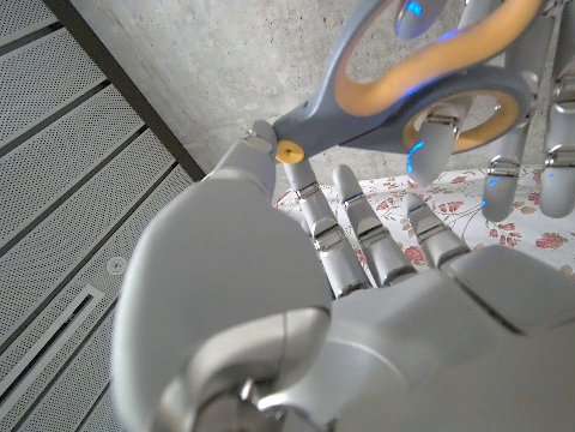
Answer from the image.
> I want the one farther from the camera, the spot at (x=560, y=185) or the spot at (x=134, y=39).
spot at (x=134, y=39)
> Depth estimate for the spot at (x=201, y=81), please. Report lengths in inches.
43.5
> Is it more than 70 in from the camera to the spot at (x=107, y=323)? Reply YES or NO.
NO
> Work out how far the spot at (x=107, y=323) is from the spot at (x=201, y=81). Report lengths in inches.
39.9
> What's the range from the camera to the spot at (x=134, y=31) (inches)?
42.6
